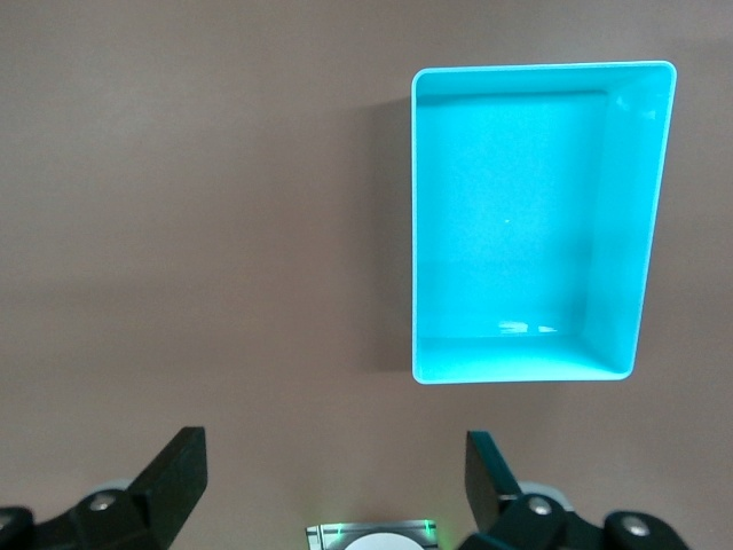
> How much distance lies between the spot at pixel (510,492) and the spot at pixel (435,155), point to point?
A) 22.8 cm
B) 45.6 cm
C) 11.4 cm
B) 45.6 cm
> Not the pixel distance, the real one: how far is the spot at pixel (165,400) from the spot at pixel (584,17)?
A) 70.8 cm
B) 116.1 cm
A) 70.8 cm
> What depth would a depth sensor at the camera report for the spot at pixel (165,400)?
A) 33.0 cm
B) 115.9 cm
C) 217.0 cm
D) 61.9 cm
D) 61.9 cm
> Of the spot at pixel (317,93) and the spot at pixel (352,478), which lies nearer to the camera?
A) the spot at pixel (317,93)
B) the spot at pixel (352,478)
A) the spot at pixel (317,93)
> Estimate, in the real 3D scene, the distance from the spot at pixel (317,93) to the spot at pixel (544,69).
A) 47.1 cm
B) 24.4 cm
B) 24.4 cm
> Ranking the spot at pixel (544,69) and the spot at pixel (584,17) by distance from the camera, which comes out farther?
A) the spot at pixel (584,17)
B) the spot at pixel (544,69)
A) the spot at pixel (584,17)
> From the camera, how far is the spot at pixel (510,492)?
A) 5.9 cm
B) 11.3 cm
B) 11.3 cm
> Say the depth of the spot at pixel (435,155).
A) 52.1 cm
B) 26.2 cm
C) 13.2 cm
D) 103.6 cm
A) 52.1 cm
